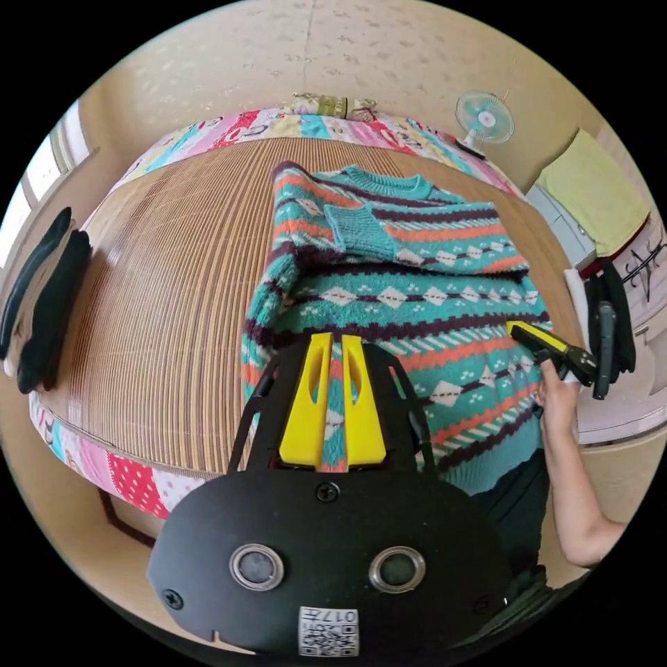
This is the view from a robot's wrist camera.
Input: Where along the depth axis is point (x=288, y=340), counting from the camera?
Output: Estimated at 24.6 centimeters.
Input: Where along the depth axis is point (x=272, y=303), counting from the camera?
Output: Estimated at 23.1 centimeters.
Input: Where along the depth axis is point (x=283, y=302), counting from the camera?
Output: Estimated at 26.1 centimeters.
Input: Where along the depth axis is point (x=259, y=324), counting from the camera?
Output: Estimated at 22.4 centimeters.
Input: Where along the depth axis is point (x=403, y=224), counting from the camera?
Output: Estimated at 33.3 centimeters.
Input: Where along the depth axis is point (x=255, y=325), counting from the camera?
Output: Estimated at 22.3 centimeters.
